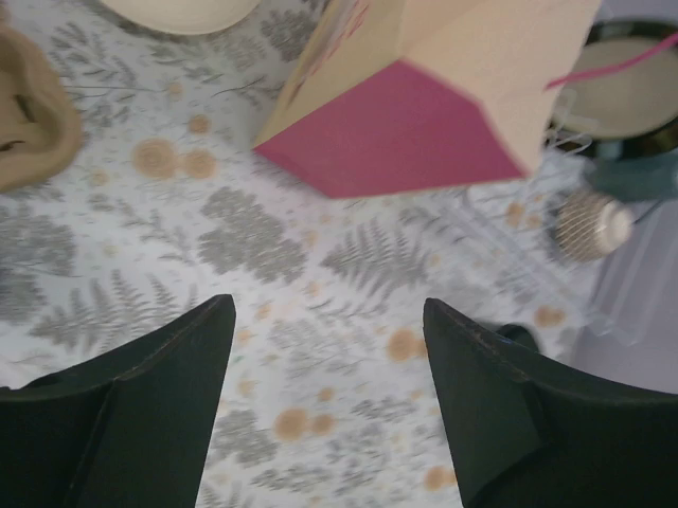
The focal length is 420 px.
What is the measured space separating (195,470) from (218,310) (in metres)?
0.05

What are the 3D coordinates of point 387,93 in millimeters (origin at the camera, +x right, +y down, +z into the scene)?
(31, -90, 228)

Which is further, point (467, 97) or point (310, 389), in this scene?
point (310, 389)

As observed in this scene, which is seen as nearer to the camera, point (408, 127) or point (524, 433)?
point (524, 433)

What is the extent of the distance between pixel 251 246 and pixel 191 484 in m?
0.35

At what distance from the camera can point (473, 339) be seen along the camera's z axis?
0.10m

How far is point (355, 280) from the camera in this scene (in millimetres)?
507

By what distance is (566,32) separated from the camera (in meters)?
0.23

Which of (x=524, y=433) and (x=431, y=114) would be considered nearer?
(x=524, y=433)

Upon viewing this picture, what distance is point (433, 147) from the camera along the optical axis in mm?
261

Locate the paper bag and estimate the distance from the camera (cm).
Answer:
[424,101], 22.2 cm

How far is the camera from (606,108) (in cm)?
53.0

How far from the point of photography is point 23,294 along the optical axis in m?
0.36

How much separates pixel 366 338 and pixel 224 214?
232mm

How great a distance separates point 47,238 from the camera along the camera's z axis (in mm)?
362

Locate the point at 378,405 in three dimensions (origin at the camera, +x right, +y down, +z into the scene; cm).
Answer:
(6.3, 19.3, 54.2)

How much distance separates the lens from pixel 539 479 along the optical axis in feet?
0.23

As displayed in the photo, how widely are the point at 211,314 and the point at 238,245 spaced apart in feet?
1.05
